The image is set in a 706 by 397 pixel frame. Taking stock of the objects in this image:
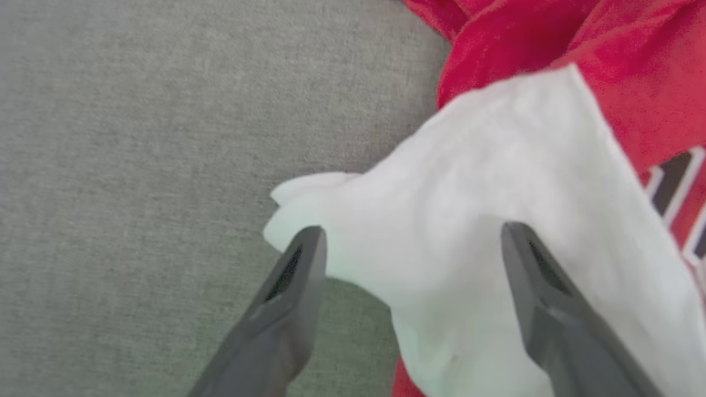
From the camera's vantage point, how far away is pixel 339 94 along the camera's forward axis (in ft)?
0.57

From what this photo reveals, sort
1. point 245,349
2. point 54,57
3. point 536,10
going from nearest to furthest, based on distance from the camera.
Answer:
point 245,349 → point 536,10 → point 54,57

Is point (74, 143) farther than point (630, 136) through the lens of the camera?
Yes

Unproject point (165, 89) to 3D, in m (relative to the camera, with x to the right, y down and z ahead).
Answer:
(-0.072, -0.043, 0.181)

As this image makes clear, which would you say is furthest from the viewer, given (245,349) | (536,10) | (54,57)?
(54,57)

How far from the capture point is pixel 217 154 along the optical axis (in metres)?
0.17

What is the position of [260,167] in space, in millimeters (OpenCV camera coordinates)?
(-34, -12, 170)

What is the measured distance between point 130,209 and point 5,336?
57 mm

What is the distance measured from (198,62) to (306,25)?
0.148ft

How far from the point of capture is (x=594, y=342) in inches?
2.68

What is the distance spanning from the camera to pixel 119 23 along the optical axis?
0.19m

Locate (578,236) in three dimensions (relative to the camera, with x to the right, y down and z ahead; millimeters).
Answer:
(51, 9, 96)

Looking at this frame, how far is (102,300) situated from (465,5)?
16.7cm

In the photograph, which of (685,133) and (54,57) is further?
(54,57)

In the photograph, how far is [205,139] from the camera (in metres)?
0.17

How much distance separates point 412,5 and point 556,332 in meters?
0.15

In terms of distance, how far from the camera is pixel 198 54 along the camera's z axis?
0.18 metres

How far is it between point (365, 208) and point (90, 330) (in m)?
0.11

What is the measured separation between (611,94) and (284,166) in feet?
0.37

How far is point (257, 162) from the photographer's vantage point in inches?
6.73

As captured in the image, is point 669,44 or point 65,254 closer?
point 669,44

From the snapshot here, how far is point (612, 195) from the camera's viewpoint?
0.298 ft

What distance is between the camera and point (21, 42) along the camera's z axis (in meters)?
0.19
